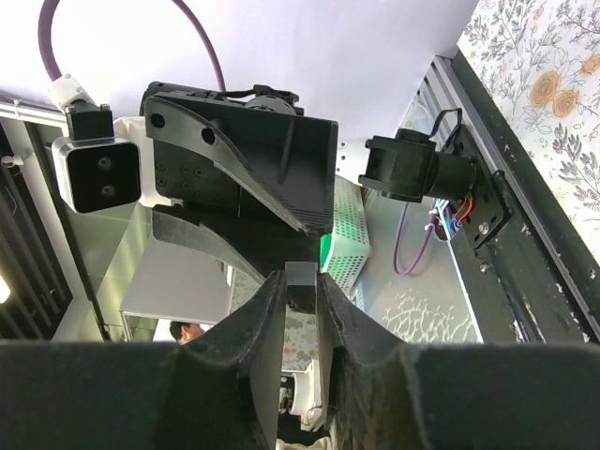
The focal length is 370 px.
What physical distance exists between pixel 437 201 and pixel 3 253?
3.56 meters

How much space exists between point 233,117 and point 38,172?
3377mm

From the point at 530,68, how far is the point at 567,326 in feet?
0.99

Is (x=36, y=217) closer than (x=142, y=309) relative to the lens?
No

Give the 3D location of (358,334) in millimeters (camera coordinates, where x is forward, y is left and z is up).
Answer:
(80, -12, -23)

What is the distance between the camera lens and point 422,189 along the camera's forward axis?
0.48m

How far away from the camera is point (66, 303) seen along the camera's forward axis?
3.90m

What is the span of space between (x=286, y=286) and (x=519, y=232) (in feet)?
1.23

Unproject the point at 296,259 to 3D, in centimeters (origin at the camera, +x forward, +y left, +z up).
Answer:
(18.9, 0.3, -1.5)

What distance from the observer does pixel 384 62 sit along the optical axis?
27.76 inches

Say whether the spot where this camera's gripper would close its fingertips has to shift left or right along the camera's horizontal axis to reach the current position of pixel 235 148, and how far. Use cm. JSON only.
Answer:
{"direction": "left", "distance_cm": 3.1}

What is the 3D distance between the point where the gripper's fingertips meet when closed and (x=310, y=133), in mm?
82

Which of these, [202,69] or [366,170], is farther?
[202,69]

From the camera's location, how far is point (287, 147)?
7.35 inches

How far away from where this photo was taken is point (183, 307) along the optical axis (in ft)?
7.01

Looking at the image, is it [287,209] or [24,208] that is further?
[24,208]

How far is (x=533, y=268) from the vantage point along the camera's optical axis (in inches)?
14.96

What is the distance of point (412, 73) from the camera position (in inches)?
28.41

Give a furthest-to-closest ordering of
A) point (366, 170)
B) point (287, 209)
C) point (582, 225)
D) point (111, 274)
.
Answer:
point (111, 274)
point (366, 170)
point (582, 225)
point (287, 209)

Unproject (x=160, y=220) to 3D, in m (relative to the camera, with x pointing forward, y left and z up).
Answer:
(0.219, 0.085, 0.005)

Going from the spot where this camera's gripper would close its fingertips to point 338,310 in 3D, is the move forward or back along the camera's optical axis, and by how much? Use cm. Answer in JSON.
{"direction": "back", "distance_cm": 5.4}

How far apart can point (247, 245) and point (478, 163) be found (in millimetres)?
408

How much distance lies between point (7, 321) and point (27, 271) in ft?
1.49

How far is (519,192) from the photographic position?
42.1 centimetres

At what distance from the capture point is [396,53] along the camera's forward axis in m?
0.69

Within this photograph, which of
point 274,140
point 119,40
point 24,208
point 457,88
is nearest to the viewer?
point 274,140

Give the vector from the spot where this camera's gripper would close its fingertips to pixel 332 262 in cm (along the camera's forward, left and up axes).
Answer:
(70.1, -6.8, -5.7)
